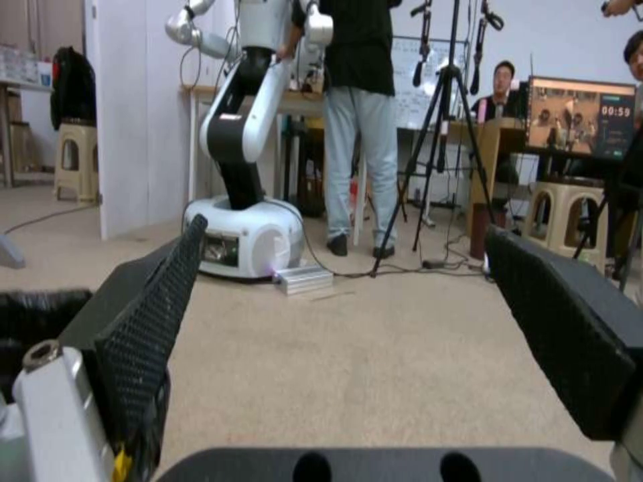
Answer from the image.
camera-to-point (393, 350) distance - 1.05 metres
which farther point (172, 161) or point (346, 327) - Point (172, 161)
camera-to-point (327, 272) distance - 1.48 metres
